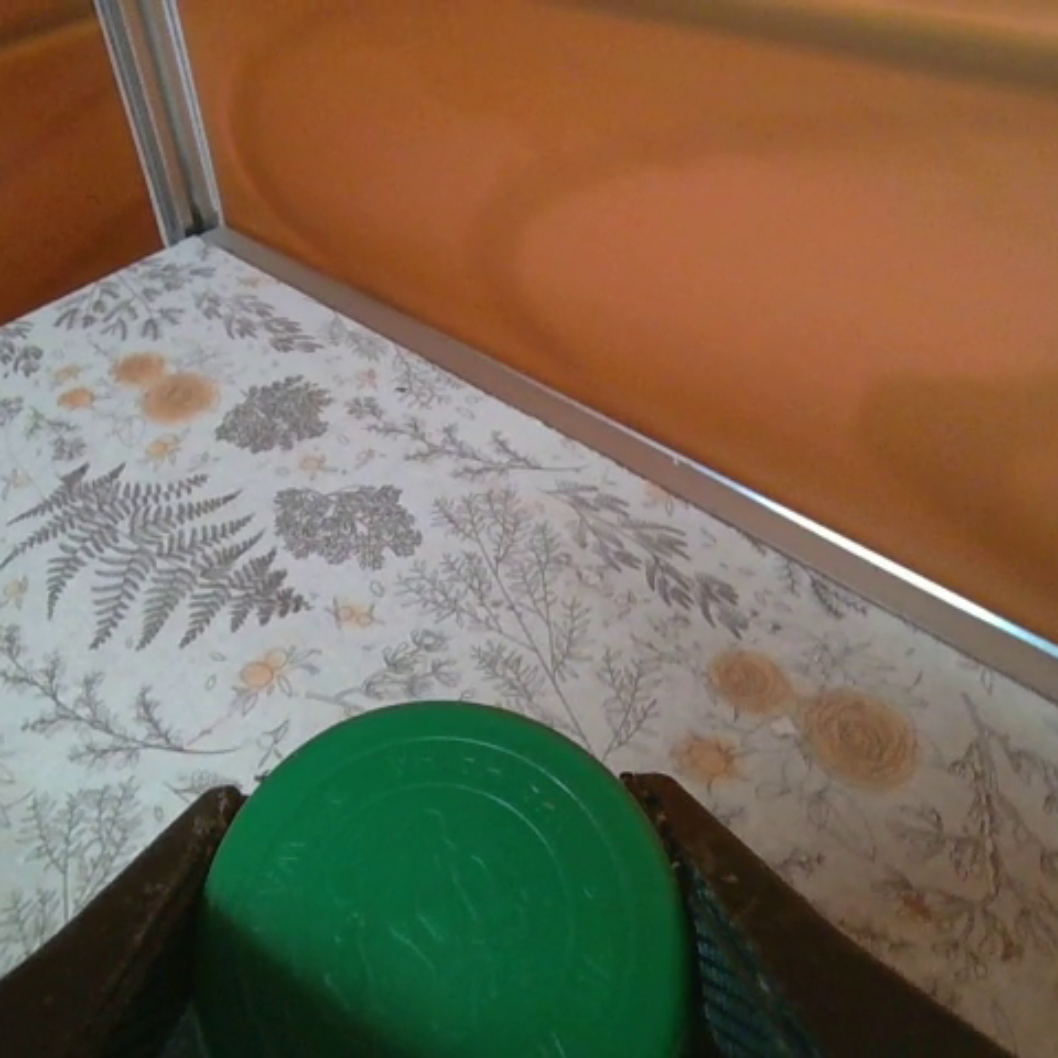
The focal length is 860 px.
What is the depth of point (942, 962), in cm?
24.8
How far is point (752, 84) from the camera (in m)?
0.315
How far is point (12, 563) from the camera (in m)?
0.386
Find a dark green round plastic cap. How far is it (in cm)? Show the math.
Location: (439, 887)
Endpoints: (208, 880), (671, 880)
Size in pixels = 671 - 208 = 463 px
Physical size ≈ 4.1 cm
Distance = focal length · physical size / size in pixels = 860 · 4.1 / 463 = 7.6 cm
